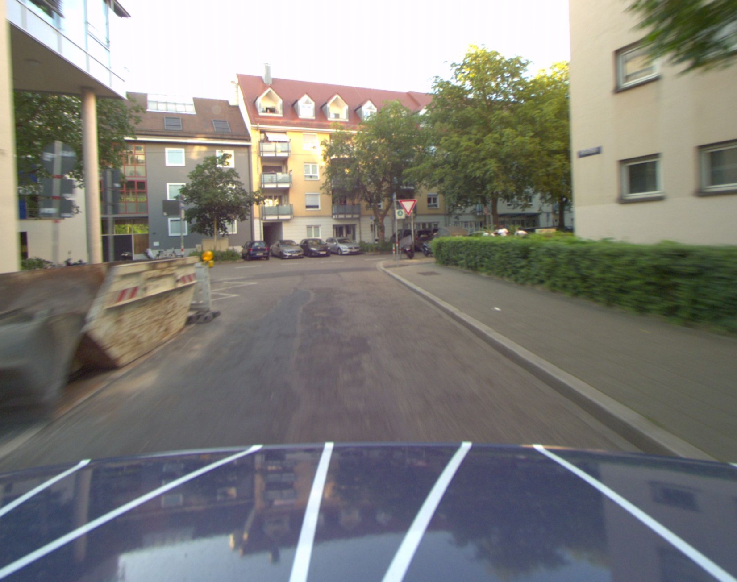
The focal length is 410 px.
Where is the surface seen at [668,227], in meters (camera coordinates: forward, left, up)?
(9.80, -6.72, 1.50)

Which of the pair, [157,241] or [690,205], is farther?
[157,241]

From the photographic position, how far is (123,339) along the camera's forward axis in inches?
193

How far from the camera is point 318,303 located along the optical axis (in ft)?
32.5

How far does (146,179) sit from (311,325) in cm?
2997

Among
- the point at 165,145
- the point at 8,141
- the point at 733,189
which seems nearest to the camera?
the point at 8,141

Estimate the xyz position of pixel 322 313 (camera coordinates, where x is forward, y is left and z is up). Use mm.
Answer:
(8457, 993, -438)

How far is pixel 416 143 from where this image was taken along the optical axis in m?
29.7

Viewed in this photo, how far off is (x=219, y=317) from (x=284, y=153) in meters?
29.6

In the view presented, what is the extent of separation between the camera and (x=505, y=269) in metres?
11.9

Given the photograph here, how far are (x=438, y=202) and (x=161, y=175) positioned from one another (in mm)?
27602

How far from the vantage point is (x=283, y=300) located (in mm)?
10556

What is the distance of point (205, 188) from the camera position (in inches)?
1048

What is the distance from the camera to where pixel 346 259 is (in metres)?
27.5

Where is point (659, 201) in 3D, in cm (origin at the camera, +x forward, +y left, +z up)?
(998, -671, 212)

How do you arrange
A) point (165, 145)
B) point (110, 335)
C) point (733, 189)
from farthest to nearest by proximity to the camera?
point (165, 145) > point (733, 189) > point (110, 335)

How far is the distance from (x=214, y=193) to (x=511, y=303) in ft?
73.3

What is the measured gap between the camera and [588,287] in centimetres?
824

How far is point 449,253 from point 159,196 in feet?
84.4

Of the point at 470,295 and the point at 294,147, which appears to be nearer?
the point at 470,295

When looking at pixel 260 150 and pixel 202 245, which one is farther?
pixel 260 150

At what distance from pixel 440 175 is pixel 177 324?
2088cm

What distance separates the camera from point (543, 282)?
994 cm
